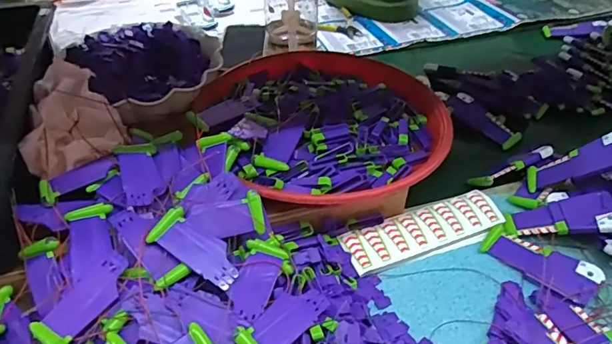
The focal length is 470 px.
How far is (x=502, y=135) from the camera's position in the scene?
70.8cm

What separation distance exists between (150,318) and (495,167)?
49.6 centimetres

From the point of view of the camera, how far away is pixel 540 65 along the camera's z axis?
0.820 metres

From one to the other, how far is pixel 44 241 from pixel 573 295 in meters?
0.517

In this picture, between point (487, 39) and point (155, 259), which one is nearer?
point (155, 259)

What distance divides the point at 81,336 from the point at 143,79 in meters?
0.335

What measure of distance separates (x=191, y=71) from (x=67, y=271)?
0.319 metres

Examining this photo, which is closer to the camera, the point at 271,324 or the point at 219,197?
the point at 271,324

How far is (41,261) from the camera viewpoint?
1.410 ft

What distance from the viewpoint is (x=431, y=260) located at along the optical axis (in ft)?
1.744

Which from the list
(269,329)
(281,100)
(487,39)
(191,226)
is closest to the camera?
(269,329)

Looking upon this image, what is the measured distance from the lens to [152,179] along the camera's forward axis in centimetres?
47.9

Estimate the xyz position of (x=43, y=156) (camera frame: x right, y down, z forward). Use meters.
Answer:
(-0.271, -0.016, 0.488)

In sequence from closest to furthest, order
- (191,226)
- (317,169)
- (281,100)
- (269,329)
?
(269,329)
(191,226)
(317,169)
(281,100)

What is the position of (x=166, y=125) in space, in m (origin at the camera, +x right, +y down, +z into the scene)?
(-0.182, -0.061, 0.618)

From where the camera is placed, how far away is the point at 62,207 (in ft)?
1.523

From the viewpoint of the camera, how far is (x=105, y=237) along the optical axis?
43.8 centimetres

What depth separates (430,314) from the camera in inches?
19.02

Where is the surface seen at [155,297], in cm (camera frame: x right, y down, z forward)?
(-12.9, 10.7, 40.5)

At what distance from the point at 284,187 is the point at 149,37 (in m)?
0.346

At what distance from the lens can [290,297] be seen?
0.431 metres

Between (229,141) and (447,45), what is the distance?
0.629m

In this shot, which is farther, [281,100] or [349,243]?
[281,100]
